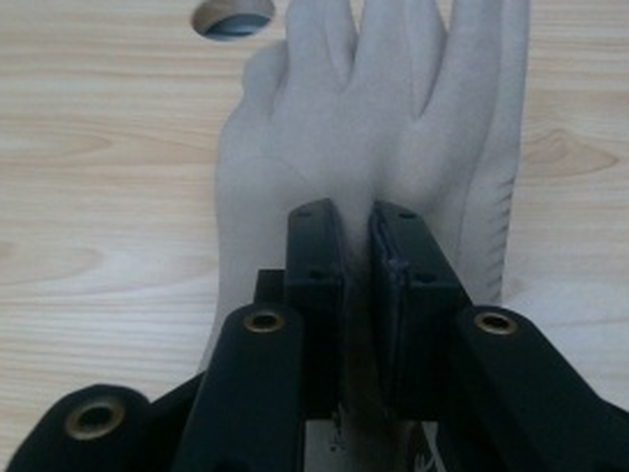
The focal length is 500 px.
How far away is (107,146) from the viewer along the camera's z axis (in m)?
0.24

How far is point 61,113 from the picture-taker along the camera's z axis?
25.4 cm

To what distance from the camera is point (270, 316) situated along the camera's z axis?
7.4cm

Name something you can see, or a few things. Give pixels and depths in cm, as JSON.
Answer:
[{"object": "beige glove", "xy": [365, 120], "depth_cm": 15.0}]

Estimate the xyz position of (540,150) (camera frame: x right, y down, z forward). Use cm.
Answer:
(9.9, -3.7, 22.1)

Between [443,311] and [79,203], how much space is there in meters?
0.19

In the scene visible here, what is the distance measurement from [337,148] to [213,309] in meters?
0.08

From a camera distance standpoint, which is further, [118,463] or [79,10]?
[79,10]

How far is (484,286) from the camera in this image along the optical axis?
0.14 metres

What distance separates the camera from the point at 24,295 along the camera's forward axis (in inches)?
7.82

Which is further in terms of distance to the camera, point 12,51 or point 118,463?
point 12,51

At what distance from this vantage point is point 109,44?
0.28 m

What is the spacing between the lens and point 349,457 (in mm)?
92

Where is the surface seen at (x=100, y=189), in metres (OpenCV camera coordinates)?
(-0.098, -0.021, 0.225)

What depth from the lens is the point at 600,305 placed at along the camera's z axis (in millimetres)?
181

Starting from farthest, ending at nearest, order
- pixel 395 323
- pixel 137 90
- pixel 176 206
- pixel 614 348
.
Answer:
pixel 137 90
pixel 176 206
pixel 614 348
pixel 395 323

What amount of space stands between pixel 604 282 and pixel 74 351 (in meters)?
0.20

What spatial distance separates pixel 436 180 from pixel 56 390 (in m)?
0.15
